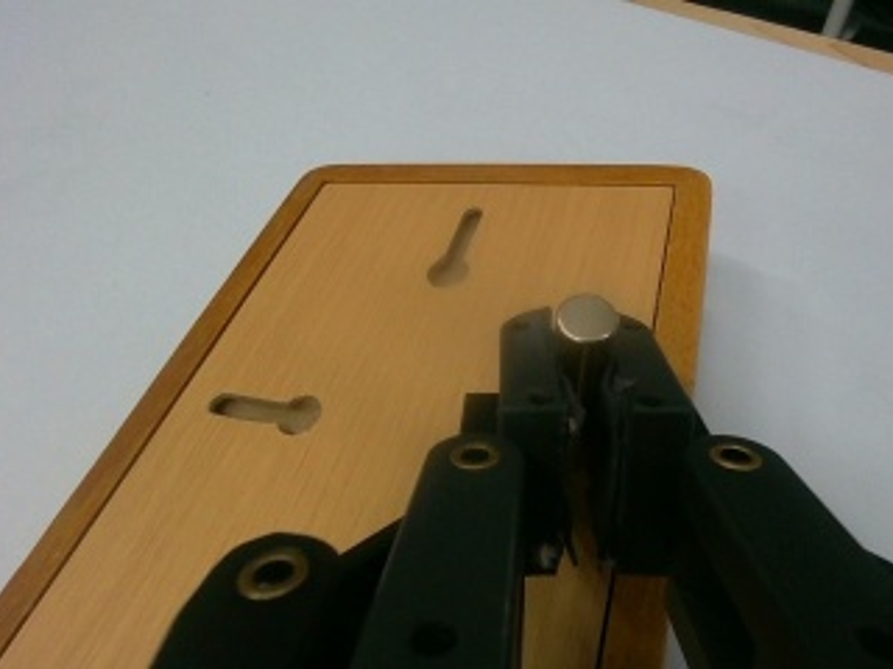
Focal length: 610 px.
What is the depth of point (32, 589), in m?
0.102
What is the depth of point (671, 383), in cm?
7.9
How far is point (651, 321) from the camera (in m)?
0.113
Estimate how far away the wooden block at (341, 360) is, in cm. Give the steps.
True span ≈ 15.9 cm
Opposite edges: (67, 502), (699, 175)
Apparent span = √((699 − 67)² + (502 − 175)²) = 712 px
Depth = focal length × true span ÷ apparent span = 610 × 15.9 ÷ 712 = 13.6 cm
